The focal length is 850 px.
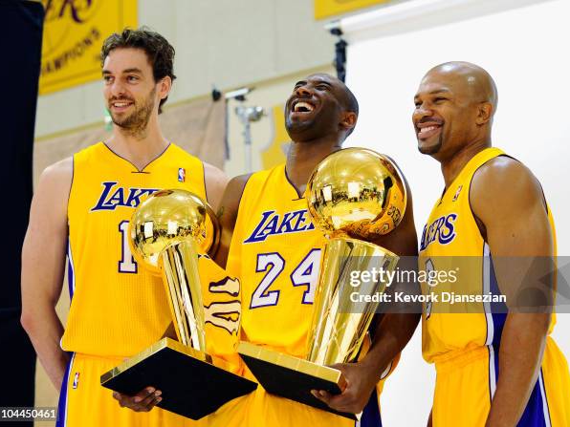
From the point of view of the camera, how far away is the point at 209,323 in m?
2.65

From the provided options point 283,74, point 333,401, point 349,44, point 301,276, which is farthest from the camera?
point 283,74

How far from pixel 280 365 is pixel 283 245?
646mm

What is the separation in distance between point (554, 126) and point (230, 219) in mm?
1452

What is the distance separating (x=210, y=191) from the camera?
330 cm

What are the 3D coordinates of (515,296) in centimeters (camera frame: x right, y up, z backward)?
(65, -23, -238)

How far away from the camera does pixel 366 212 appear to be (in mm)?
2347

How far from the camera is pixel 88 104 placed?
28.7ft

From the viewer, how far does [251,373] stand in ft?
8.76

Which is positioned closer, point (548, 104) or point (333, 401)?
point (333, 401)

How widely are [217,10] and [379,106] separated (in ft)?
13.4

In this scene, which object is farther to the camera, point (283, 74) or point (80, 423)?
point (283, 74)

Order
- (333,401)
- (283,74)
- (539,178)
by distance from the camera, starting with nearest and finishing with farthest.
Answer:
(333,401) → (539,178) → (283,74)

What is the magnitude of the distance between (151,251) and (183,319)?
0.24 m

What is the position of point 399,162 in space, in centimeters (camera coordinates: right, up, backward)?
(53, 24, -395)

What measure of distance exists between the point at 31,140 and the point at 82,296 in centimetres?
110

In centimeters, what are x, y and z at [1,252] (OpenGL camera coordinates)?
(-126, -17, -379)

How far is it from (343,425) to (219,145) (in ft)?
13.7

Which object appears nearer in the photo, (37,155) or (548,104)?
(548,104)

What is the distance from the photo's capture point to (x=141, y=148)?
330 centimetres

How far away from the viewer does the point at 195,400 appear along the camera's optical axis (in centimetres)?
260

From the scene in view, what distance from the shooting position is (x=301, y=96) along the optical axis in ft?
9.53

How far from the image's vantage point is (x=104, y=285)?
3061 mm
